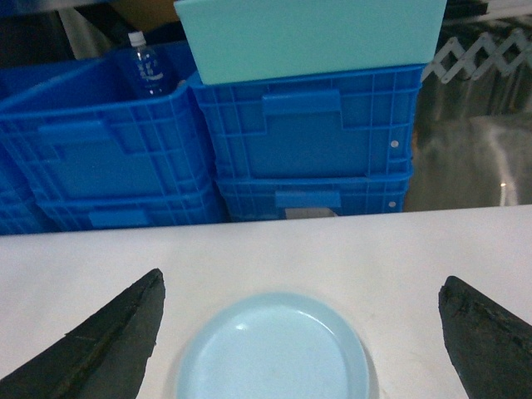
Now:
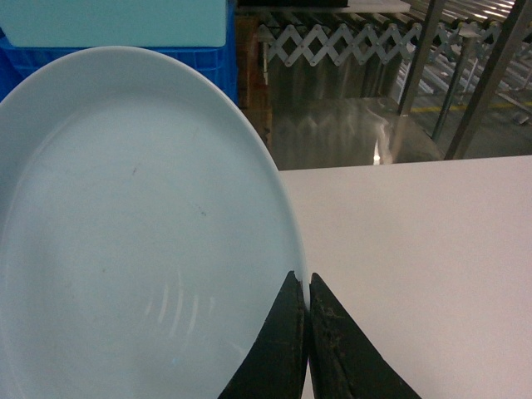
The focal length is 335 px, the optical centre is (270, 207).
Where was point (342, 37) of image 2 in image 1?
[482, 48]
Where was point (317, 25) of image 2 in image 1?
[453, 38]
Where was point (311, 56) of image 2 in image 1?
[443, 73]
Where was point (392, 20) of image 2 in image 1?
out of view
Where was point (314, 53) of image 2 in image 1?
[447, 69]
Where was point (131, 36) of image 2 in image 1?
[328, 60]
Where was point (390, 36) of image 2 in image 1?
out of view
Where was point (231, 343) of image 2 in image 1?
out of view
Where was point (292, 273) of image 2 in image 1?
on the gripper
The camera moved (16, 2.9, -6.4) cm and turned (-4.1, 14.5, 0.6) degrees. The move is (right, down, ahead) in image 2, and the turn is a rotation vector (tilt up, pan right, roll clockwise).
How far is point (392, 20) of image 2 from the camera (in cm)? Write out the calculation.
Match in image 1: out of view, so can't triangulate
Depth ≈ 155.4 cm
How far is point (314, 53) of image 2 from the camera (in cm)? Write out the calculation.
Match in image 1: (447, 69)
Lens distortion: small
Corrected for the turn = (447, 69) rotated by (4.1, -14.5, -0.6) degrees = (352, 53)
Shift in x = 352 - 314 = 38 px
Pixels from centre = 352 - 270 = 82 px
Depth = (focal length · move right - pixels from centre · move ahead) / shift = (335 · 16 - 82 · (-6.4)) / 38 = (5360 - (-524.8)) / 38 = 5884.8 / 38 = 154.9 cm
